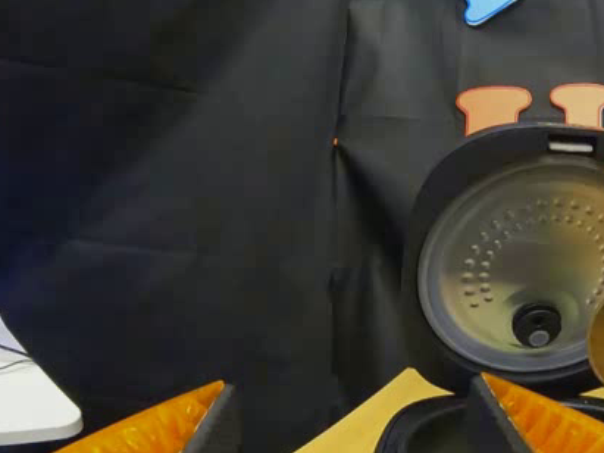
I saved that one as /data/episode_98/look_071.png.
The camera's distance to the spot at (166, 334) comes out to 89.3 cm.
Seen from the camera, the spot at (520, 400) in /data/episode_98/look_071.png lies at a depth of 12.1 cm.
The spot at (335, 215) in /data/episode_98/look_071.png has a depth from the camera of 104.4 cm.
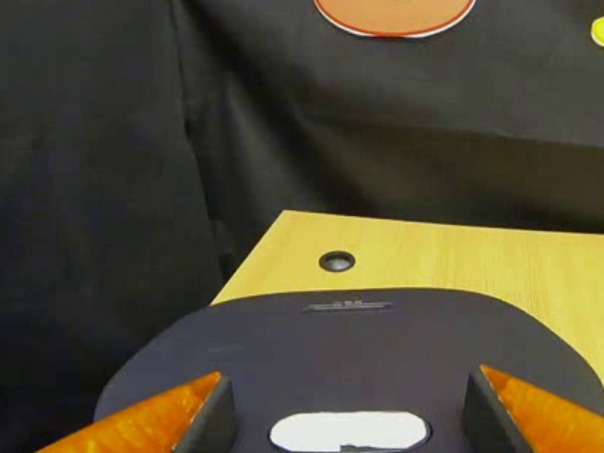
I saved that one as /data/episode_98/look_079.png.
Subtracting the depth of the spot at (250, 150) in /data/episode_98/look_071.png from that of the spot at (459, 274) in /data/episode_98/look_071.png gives -61.2 cm.
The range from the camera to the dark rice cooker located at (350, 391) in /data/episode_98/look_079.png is 16.9 cm.
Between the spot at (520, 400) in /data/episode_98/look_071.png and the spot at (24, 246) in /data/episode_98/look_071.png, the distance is 83.6 cm.
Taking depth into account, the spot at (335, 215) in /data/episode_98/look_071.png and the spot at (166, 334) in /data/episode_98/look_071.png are 47.1 cm apart.
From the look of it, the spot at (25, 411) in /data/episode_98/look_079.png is 86.2 cm from the camera.
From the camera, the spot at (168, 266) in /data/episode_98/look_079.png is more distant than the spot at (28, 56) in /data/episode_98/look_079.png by 34.8 cm.
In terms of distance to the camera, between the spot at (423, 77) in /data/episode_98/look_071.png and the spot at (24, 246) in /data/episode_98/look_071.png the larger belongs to the spot at (423, 77) in /data/episode_98/look_071.png.
